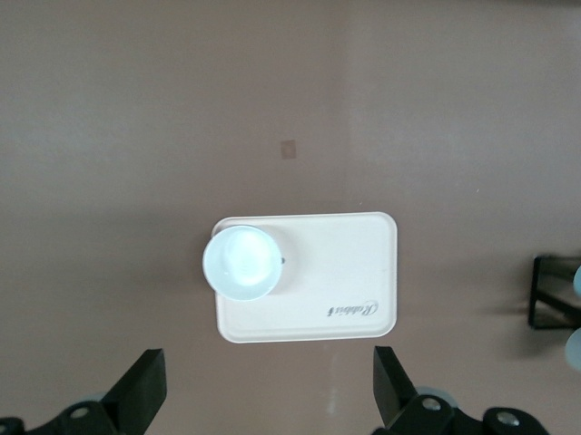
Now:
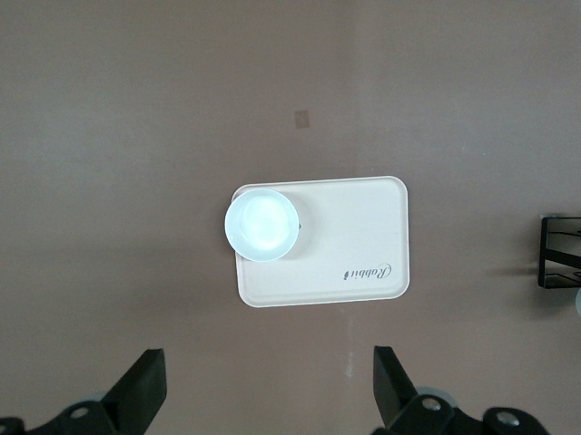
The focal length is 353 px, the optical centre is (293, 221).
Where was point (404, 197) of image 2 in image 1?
[393, 233]
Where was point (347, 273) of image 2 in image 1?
[331, 309]
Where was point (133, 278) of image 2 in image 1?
[108, 310]
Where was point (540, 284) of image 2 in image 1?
[530, 323]
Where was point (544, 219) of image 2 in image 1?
[536, 259]
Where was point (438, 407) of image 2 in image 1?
on the gripper
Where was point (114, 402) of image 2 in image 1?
on the gripper
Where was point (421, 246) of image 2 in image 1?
[409, 284]
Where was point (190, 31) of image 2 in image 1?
[171, 53]
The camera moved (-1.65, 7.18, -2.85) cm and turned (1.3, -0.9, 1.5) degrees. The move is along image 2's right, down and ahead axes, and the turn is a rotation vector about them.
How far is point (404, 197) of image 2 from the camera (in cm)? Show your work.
Match in image 1: (393, 233)
Lens distortion: small
With the camera's turn undone = (393, 233) rotated by (-1.3, 0.9, -1.5) degrees = (400, 238)
Disparity in y = 238 − 197 = 41 px
Pixels from centre = 238 − 221 = 17 px
Depth = (focal length × move down − pixels from centre × move ahead) ÷ disparity = (353 × 7.18 − 17 × (-2.85)) ÷ 41 = (2534.54 − (-48.45)) ÷ 41 = 2582.99 ÷ 41 = 63.0 cm
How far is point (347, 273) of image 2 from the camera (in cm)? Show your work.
Match in image 1: (331, 309)
Lens distortion: small
With the camera's turn undone = (331, 309) rotated by (-1.3, 0.9, -1.5) degrees = (339, 317)
Disparity in y = 317 − 273 = 44 px
Pixels from centre = 317 − 221 = 96 px
Depth = (focal length × move down − pixels from centre × move ahead) ÷ disparity = (353 × 7.18 − 96 × (-2.85)) ÷ 44 = (2534.54 − (-273.6)) ÷ 44 = 2808.14 ÷ 44 = 63.8 cm
